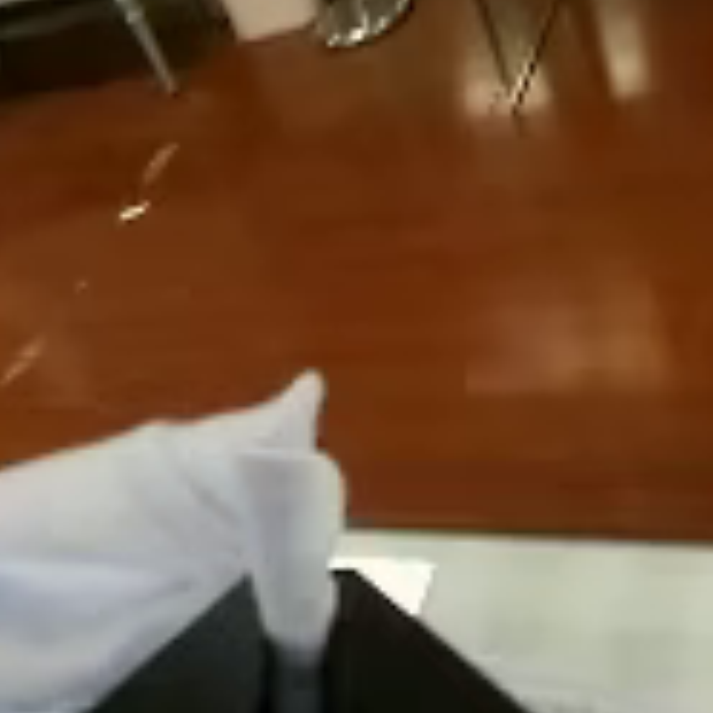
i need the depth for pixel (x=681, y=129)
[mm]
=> Close to 2566 mm.
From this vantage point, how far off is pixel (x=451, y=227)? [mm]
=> 2619 mm.
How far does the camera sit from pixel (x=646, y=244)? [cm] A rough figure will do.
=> Roughly 236 cm from the viewpoint.
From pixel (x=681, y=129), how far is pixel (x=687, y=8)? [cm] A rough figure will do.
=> Around 44 cm.
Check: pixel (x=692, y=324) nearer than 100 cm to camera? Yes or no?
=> no
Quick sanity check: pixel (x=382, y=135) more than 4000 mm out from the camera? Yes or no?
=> no
